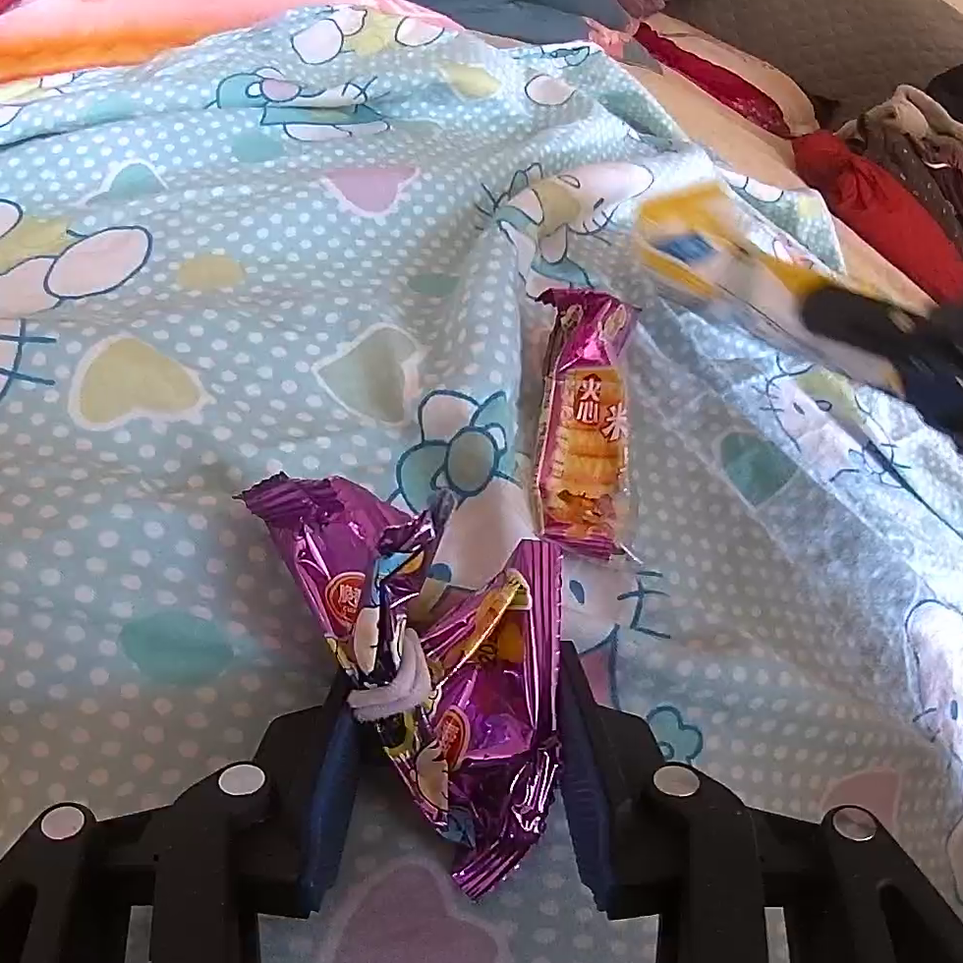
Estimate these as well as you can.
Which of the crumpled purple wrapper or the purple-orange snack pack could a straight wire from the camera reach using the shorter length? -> the crumpled purple wrapper
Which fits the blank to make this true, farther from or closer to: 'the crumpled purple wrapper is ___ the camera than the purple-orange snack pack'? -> closer to
